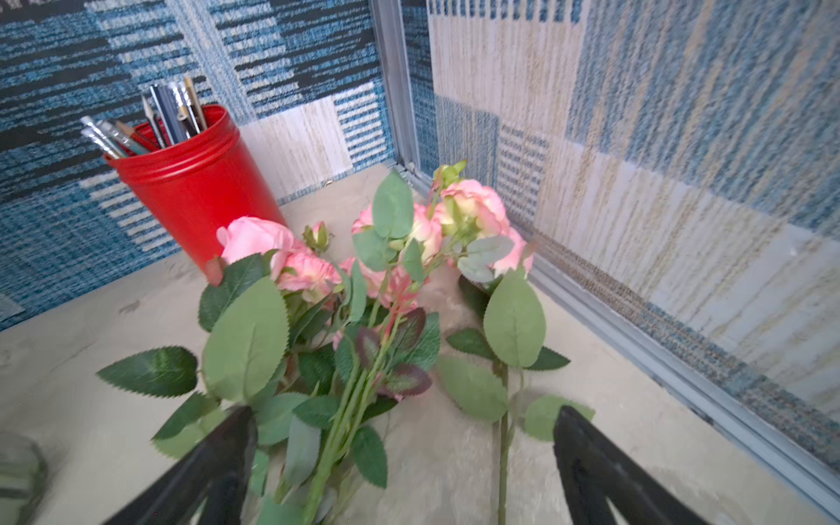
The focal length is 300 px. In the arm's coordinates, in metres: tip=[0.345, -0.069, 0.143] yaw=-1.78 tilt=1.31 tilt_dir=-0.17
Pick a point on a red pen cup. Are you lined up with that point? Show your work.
Red pen cup: pixel (196, 191)
Where the gripper would land if lowered vertically: (445, 517)
Gap right in the image ≈ -0.204 m
Gap up in the image ≈ 0.198 m
Image right, in the arm's axes = (cos(yaw), sin(yaw)) = (cos(-1.78), sin(-1.78)) = (-0.208, -0.978)
Image up, in the arm's axes = (-sin(yaw), cos(yaw)) = (0.978, -0.208)
Move = gap right × image right + gap up × image up = -0.204 × (-0.208, -0.978) + 0.198 × (0.978, -0.208) = (0.236, 0.158) m
Target = tip + move = (0.345, -0.069) + (0.236, 0.158) = (0.581, 0.089) m
Distance to move = √(0.236² + 0.158²) = 0.284 m
Lined up (within 0.02 m)? 0.284 ≥ 0.02, so no
